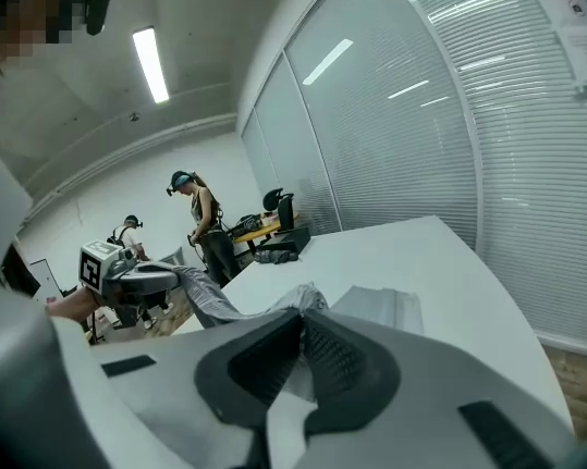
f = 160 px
1. How far is point column 210, row 121 from where the picture was taken, in cm? Round it. Spell it out.
Two hundred thirty-four centimetres
2. distance from point column 210, row 121 to point column 282, row 95, in cm? Round it. Spell it out.
One hundred seventy-five centimetres
3. Check whether point column 237, row 148 lies at a greater depth than point column 410, row 124.
Yep
4. From this vantage point, how far off is point column 341, row 295, in cm? Round it. Spell it out.
Forty-five centimetres
